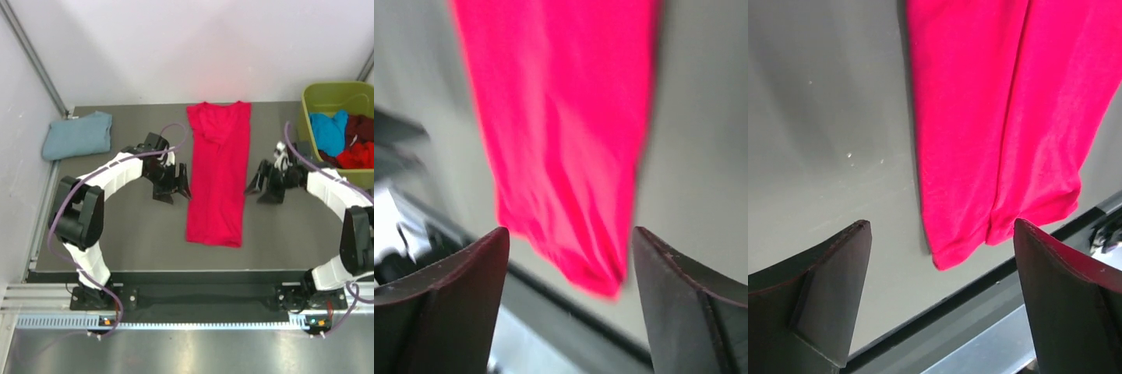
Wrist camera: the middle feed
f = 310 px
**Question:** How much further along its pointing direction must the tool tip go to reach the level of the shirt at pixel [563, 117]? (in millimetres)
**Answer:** 113 mm more.

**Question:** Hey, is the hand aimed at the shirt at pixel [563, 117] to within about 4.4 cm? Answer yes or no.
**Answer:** yes

